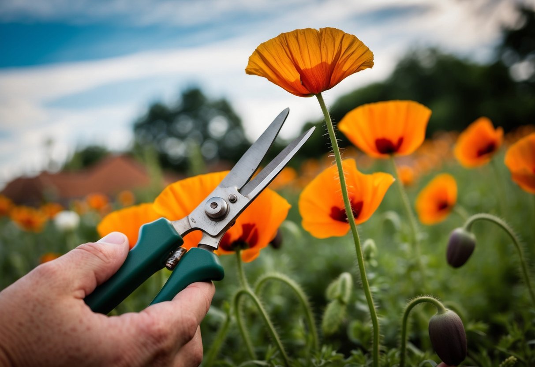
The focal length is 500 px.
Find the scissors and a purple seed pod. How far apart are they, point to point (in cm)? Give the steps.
Scissors: pixel (200, 219), depth ~ 31.6 cm
Purple seed pod: pixel (460, 247), depth ~ 37.4 cm
Gap in the image plane ~ 18.8 cm
Depth gap = 37.4 - 31.6 = 5.8 cm
Straight-line distance = sqrt(gap in the image plane**2 + depth gap**2) = sqrt(18.8**2 + 5.8**2) = 19.7 cm
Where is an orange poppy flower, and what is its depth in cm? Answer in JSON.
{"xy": [245, 224], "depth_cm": 33.5}
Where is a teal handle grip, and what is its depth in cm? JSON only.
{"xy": [136, 264], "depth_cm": 28.7}
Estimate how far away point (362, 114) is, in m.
0.380
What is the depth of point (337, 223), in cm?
33.4
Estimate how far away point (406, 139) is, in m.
0.390
